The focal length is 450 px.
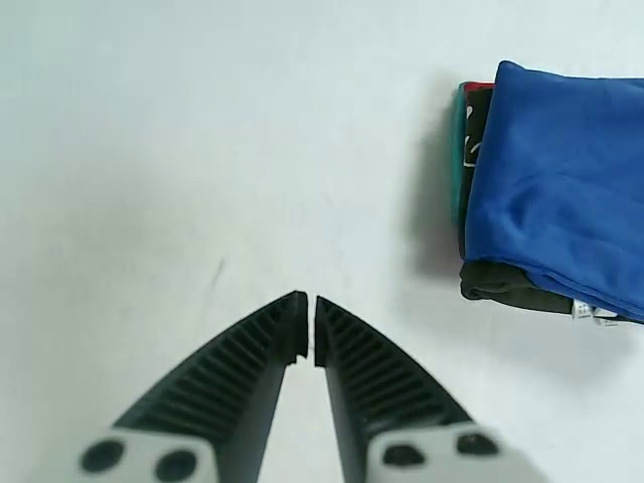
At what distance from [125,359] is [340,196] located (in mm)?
192

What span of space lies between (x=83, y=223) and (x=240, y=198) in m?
0.119

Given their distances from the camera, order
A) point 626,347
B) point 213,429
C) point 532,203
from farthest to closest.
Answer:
1. point 626,347
2. point 532,203
3. point 213,429

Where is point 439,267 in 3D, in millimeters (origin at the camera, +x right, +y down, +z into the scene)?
(78, 19, 333)

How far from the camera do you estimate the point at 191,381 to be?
9.4 cm

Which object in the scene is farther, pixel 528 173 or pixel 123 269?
pixel 123 269

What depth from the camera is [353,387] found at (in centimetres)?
9.4

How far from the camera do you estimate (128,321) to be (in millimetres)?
322

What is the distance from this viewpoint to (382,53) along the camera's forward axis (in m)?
0.379

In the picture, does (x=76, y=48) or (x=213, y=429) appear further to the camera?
(x=76, y=48)

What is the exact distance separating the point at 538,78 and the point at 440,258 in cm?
13.5

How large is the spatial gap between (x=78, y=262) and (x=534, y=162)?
32.1cm

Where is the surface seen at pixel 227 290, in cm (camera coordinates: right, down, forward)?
(-7.6, 3.5, 32.8)

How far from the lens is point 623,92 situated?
28.6 cm

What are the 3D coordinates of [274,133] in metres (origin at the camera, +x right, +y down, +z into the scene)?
(-0.046, -0.086, 0.361)

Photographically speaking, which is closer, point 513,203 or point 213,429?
point 213,429

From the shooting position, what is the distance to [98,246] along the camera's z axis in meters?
0.336

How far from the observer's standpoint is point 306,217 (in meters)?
0.342

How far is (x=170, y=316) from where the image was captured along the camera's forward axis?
1.059 feet

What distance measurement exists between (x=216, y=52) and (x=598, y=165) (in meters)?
0.299

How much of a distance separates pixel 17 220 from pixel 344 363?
341mm

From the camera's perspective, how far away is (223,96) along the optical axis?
36.9 cm

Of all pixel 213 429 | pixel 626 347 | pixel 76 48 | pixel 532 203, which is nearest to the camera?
pixel 213 429
